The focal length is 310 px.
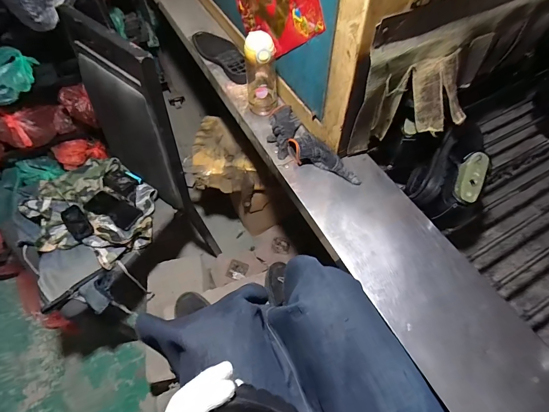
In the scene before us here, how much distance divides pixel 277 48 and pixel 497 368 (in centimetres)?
76.4

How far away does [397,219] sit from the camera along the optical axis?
25.65 inches

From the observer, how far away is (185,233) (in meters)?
1.361

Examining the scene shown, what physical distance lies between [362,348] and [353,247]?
24.4 cm

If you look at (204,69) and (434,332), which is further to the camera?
(204,69)

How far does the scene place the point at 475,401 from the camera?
18.60 inches

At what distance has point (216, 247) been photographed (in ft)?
4.264

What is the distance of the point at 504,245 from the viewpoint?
2.648ft

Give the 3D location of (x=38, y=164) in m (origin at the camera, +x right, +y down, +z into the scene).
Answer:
(-1.058, -0.184, 1.374)

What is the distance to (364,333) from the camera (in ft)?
1.347

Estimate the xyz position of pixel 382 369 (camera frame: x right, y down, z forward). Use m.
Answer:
(0.139, 0.210, 0.394)

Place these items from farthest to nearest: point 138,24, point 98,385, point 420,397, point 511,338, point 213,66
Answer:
point 138,24, point 98,385, point 213,66, point 511,338, point 420,397

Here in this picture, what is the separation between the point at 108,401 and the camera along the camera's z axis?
3.541 feet

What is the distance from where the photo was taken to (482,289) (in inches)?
22.07

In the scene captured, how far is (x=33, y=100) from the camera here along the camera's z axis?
1122mm

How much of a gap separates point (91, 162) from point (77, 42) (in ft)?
1.213

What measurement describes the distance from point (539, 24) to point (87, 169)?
1.243 meters

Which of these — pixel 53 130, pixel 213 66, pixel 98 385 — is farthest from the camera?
pixel 53 130

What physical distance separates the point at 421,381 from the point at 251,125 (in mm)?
652

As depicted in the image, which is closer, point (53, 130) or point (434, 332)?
point (434, 332)

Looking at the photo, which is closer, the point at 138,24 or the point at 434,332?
the point at 434,332

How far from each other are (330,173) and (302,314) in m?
0.383

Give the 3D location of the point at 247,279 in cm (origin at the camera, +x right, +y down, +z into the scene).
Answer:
(-9.7, 26.6, 111.1)
